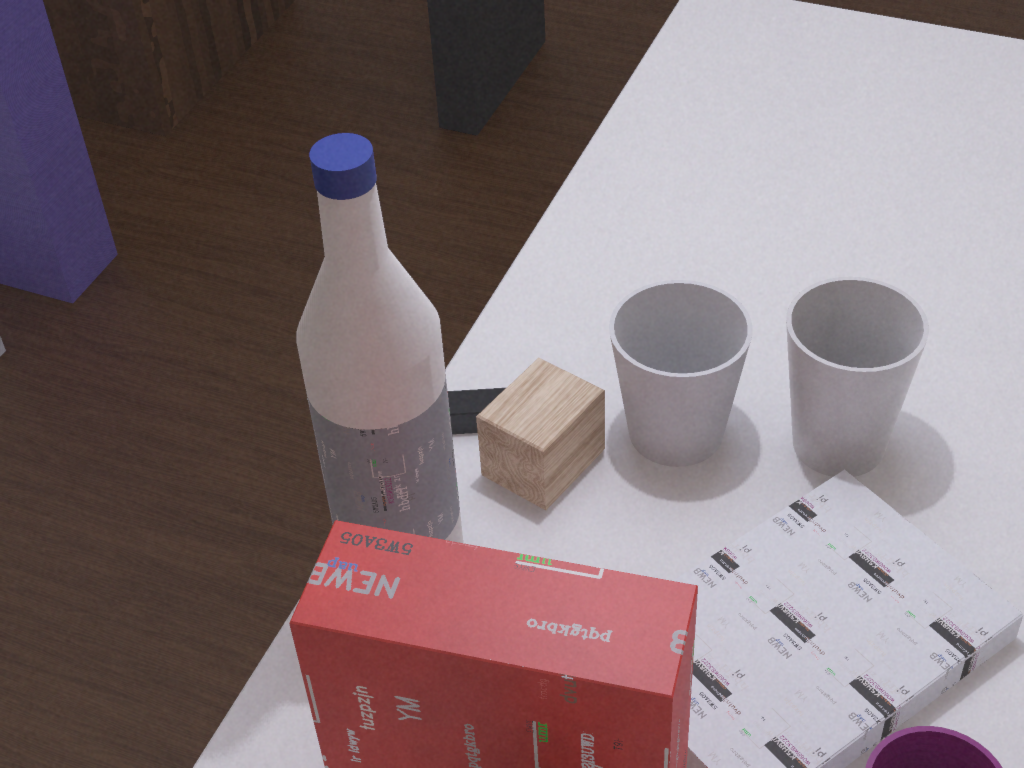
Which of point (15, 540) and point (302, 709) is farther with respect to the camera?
point (15, 540)

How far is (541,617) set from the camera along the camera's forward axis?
0.655 meters

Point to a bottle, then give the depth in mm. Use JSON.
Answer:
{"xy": [374, 363], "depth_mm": 777}

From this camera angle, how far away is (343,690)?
687mm

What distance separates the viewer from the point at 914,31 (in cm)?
132.0

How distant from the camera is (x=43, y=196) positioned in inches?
87.99

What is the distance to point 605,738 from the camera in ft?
2.160

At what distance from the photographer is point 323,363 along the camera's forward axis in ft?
2.569

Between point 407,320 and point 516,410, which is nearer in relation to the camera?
point 407,320

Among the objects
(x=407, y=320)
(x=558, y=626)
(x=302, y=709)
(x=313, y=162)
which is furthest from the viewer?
(x=302, y=709)

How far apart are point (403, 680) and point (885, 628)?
1.038ft

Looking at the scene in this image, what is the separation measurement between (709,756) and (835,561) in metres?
0.152

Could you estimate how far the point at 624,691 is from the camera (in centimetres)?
63.0

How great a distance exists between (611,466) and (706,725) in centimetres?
21.3

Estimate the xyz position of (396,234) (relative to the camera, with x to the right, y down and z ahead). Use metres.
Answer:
(-0.185, -0.239, 2.458)

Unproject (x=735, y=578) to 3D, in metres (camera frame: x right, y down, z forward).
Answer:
(0.129, 0.112, 0.884)

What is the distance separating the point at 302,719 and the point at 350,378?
8.19 inches

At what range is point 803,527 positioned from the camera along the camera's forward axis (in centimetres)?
90.9
